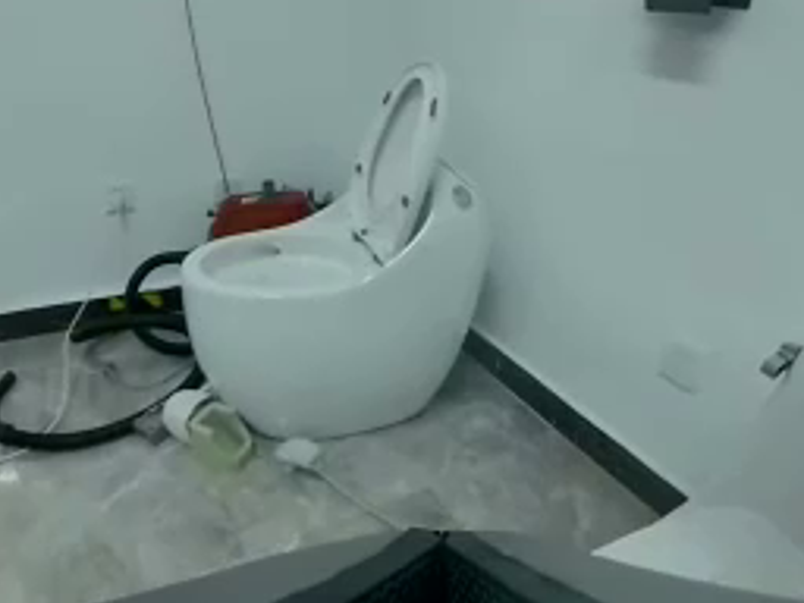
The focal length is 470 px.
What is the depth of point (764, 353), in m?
0.751
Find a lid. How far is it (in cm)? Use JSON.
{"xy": [372, 199], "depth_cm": 113.8}
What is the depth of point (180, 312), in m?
1.436
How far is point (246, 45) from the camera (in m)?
1.342
